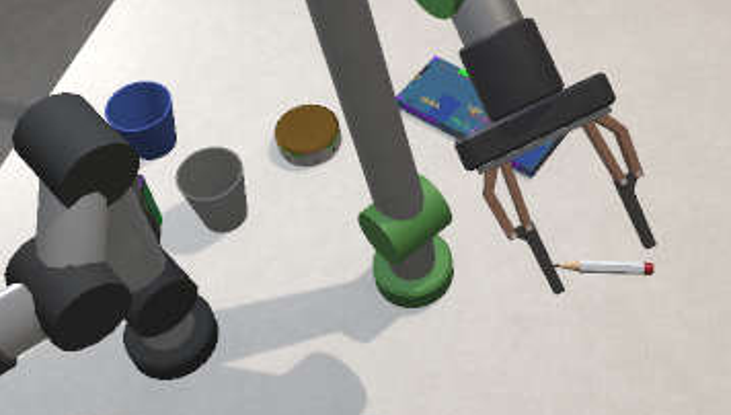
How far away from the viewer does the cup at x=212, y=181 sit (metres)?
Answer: 1.43
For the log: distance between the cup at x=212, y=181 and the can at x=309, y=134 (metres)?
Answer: 0.14
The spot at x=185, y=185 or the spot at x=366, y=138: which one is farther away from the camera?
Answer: spot at x=185, y=185
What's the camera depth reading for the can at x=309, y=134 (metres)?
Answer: 1.45
